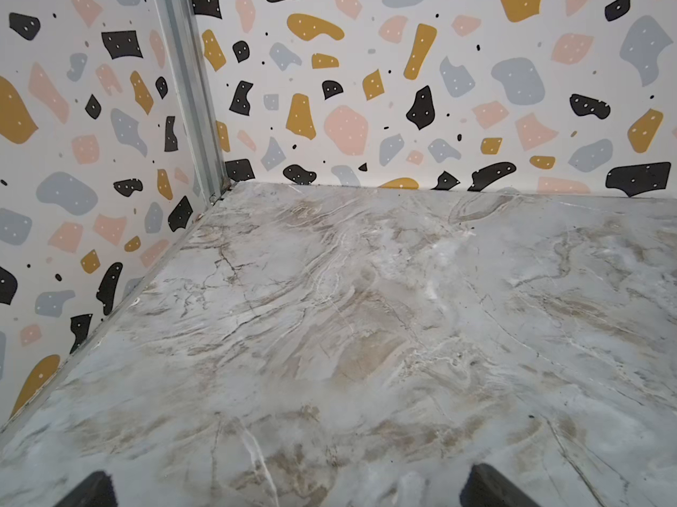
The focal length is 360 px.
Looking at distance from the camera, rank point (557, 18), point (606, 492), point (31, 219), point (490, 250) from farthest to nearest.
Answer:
1. point (557, 18)
2. point (490, 250)
3. point (31, 219)
4. point (606, 492)

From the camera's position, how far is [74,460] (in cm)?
19.0

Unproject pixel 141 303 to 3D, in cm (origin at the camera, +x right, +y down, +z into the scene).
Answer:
(-17.7, 4.3, 30.0)

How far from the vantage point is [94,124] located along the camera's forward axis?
0.335 m

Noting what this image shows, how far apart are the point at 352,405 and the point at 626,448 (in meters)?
0.145

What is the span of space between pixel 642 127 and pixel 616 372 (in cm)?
30.4

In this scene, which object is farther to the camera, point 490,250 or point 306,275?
point 490,250

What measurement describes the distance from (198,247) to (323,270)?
14.0cm

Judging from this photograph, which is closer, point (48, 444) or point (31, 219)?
point (48, 444)

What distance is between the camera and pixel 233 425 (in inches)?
8.33

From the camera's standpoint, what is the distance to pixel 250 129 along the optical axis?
1.637ft

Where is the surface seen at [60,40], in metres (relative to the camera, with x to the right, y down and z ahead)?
(-0.244, -0.174, 0.299)

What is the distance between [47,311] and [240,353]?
192 millimetres

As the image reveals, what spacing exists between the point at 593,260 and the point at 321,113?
325 millimetres

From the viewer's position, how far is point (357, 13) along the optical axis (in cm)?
41.7

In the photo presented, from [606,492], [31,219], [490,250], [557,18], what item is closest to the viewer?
[606,492]

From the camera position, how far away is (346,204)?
0.439 metres

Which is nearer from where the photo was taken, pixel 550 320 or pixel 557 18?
pixel 550 320

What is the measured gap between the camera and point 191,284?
322 millimetres

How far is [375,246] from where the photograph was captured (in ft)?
1.202

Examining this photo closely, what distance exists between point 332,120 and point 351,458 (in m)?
0.387

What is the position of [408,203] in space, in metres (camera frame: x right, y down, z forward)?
(0.077, -0.051, 0.435)

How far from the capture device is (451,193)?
1.487 ft
